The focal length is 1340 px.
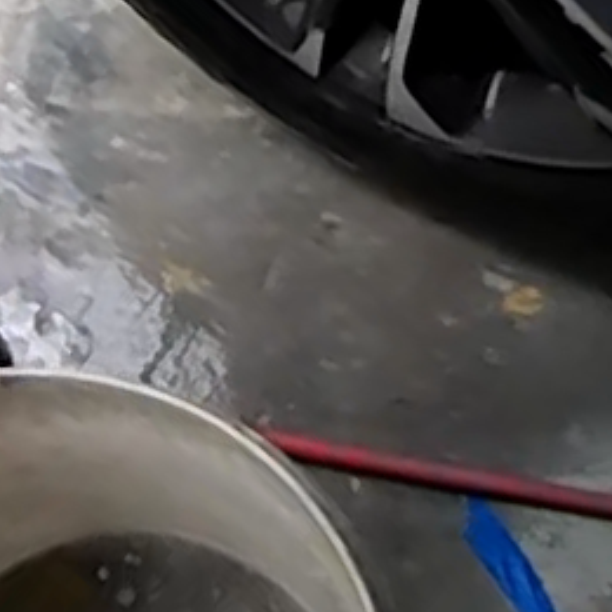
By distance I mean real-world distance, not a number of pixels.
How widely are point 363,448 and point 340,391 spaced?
0.188ft

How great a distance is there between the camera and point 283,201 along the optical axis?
0.961 meters

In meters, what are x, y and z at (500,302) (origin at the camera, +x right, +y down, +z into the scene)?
(0.135, -0.002, 0.930)

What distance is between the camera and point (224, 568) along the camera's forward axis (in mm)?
733

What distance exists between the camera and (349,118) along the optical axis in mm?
903

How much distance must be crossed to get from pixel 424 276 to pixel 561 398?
0.420 ft

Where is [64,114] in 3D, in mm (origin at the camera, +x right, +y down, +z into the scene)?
(-180, -143, 1011)

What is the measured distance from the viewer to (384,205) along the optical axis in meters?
0.958

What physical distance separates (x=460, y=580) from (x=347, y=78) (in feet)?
1.108

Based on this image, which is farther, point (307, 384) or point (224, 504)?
point (307, 384)

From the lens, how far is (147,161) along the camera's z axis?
3.253ft

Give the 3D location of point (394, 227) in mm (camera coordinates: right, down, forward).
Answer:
(63, -56, 953)

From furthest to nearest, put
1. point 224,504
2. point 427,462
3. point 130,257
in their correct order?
point 130,257, point 427,462, point 224,504

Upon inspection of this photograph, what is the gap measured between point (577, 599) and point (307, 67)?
0.386 m

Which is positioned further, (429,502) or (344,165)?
(344,165)

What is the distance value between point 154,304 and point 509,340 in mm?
249

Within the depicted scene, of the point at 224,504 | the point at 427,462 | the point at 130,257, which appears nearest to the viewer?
the point at 224,504

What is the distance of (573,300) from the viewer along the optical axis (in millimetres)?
925

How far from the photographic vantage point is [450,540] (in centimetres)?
87.0

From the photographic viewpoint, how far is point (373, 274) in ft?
3.088

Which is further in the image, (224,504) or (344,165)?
(344,165)

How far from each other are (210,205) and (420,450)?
23.3cm

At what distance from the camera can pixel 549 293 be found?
3.049 feet
